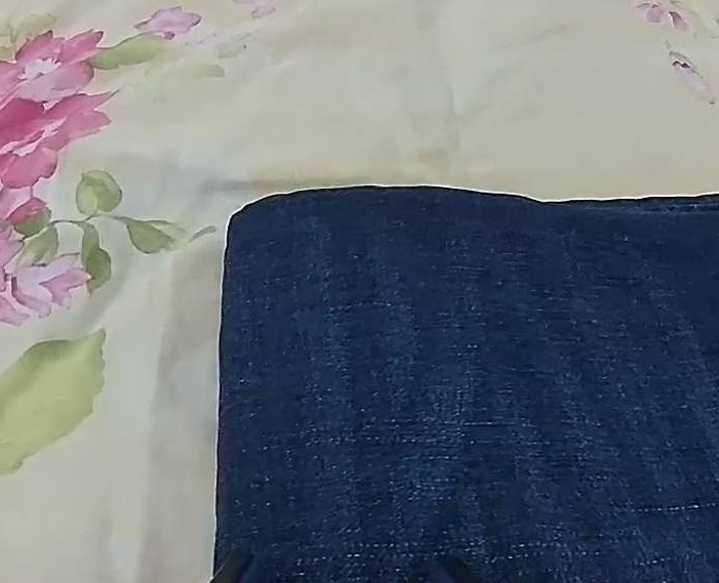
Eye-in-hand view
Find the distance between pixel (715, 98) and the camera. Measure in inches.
Around 12.6 inches
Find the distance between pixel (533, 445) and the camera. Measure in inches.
Around 6.9 inches
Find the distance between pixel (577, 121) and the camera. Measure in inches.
Around 12.0 inches
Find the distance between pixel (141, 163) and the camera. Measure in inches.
Around 11.2 inches
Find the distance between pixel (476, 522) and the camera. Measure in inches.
Around 6.4 inches
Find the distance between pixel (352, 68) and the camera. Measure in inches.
Around 13.0 inches
